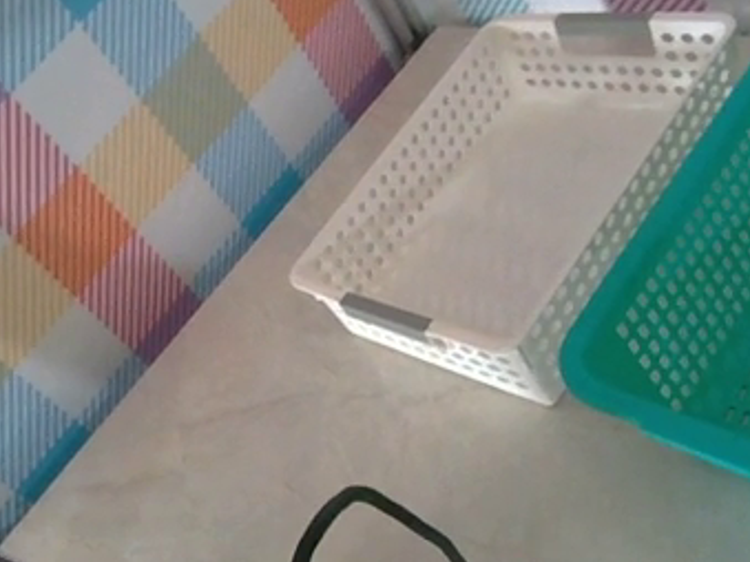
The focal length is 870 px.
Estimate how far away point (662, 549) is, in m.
0.468
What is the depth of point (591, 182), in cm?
65.7
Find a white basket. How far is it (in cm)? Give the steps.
Position in the image: (509, 253)
Opposite edges: (411, 358), (602, 16)
Span in the image = sqrt((602 - 411)^2 + (358 - 16)^2) = 392 px
True span: about 29.5 cm
Depth = focal length * true span / span in the image = 870 * 29.5 / 392 = 65.5 cm
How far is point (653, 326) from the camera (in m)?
0.475
